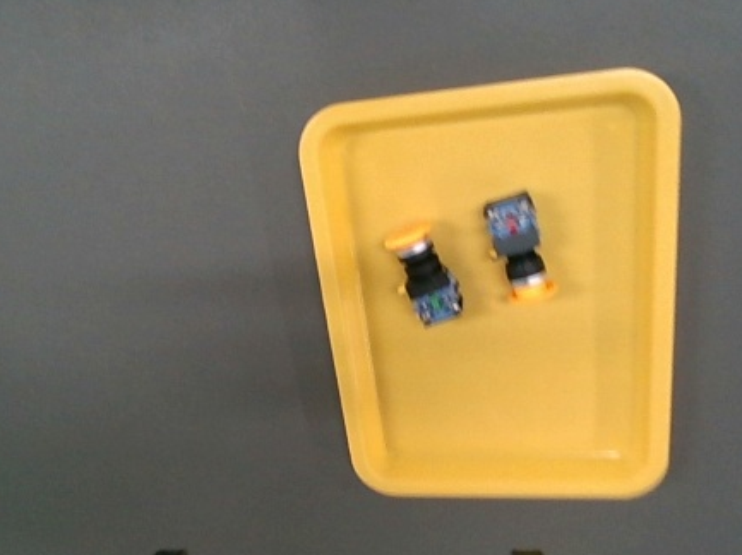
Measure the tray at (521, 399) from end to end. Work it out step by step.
Physical span ≈ 33.5 cm
Endpoints: (490, 86), (490, 495)
Apparent span = 495 - 86 = 409 px
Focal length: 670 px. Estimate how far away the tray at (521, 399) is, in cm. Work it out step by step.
Distance from the camera = focal length · physical span / apparent span = 670 · 33.5 / 409 = 54.9 cm
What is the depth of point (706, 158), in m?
0.466
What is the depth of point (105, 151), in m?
0.558
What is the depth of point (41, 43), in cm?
53.2
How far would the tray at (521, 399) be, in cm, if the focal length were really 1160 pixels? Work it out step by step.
Distance from the camera = focal length · physical span / apparent span = 1160 · 33.5 / 409 = 95.0 cm
